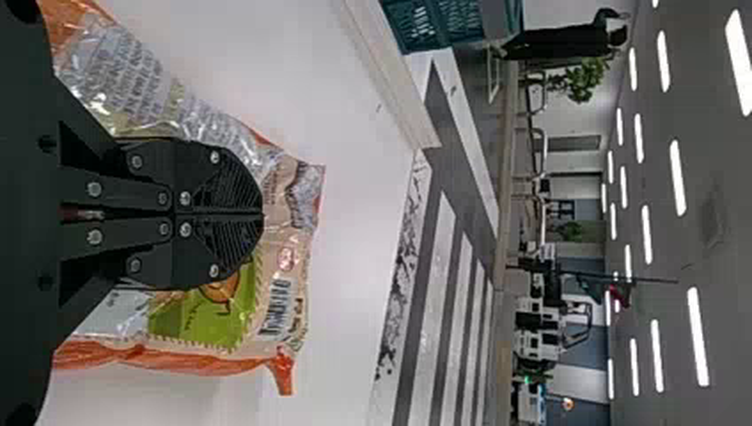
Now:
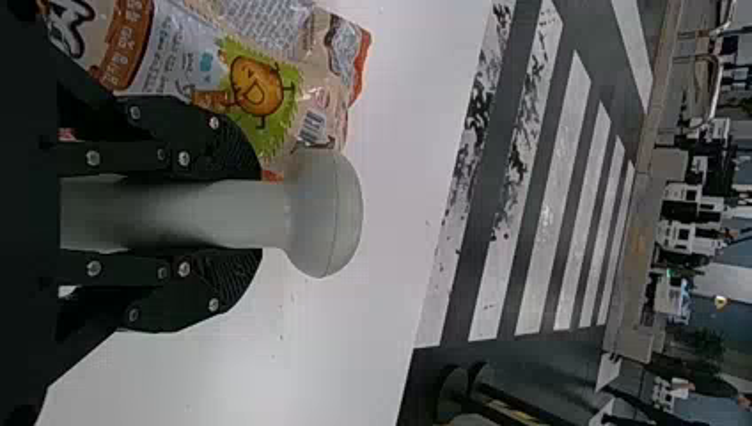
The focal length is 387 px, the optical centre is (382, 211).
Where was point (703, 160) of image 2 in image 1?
[540, 277]
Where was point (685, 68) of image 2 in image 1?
[519, 204]
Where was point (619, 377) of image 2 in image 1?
out of view
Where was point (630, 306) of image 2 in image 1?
[500, 416]
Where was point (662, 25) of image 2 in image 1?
[501, 168]
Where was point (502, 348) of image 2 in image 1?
out of view
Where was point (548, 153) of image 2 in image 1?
[425, 282]
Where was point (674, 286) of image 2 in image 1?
[532, 393]
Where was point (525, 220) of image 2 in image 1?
[407, 349]
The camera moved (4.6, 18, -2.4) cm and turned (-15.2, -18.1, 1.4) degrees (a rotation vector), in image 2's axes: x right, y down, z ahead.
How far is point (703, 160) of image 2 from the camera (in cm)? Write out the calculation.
In image 1: (540, 277)
Lens distortion: small
Without the rotation = (540, 277) rotated by (15.2, 18.1, -1.4) degrees = (709, 169)
Shift in y = 169 - 160 = 9 px, too small to triangulate
Depth ~ 716.0 cm
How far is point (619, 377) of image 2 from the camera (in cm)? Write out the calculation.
In image 1: out of view, so can't triangulate
Depth ~ 700.0 cm
